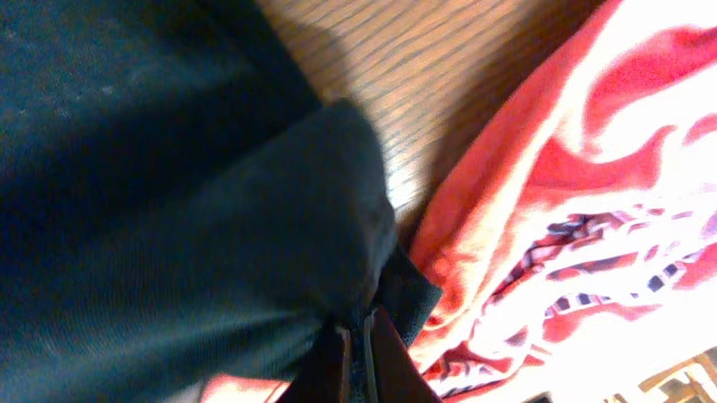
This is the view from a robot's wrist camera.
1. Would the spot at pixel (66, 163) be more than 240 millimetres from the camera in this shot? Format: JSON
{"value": false}
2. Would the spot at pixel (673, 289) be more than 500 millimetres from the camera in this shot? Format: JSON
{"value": false}
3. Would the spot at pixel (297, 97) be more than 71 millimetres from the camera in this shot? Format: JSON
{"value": true}
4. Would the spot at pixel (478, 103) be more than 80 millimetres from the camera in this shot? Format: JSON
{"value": true}
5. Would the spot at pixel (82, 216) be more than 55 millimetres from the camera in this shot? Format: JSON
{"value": true}
